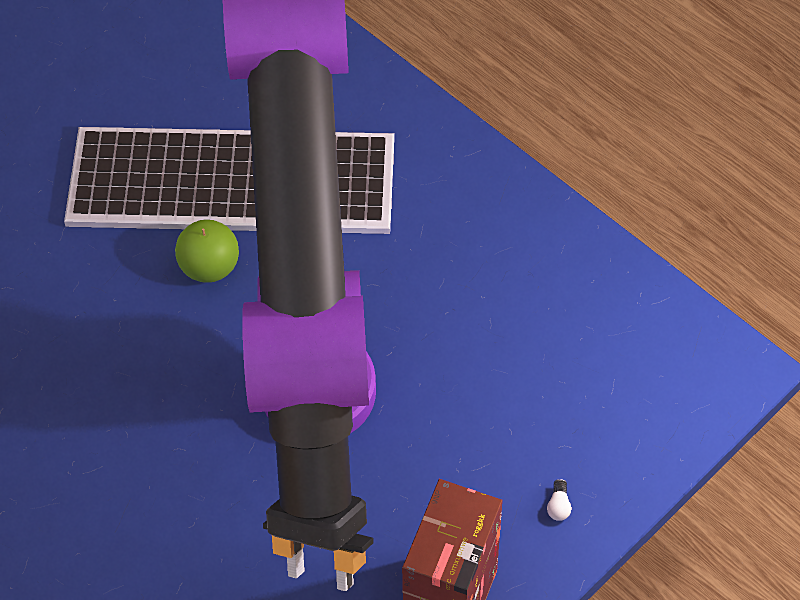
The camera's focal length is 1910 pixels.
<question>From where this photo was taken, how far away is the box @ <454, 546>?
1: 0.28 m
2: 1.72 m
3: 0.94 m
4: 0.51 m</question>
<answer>2</answer>
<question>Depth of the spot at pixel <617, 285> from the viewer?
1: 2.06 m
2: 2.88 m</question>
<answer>1</answer>
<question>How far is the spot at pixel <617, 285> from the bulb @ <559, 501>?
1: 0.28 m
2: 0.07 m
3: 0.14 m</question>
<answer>1</answer>
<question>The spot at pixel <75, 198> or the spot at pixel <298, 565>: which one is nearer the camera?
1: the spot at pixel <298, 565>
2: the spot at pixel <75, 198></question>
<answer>1</answer>
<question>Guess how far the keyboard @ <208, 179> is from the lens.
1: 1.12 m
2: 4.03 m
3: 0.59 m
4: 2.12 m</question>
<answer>4</answer>
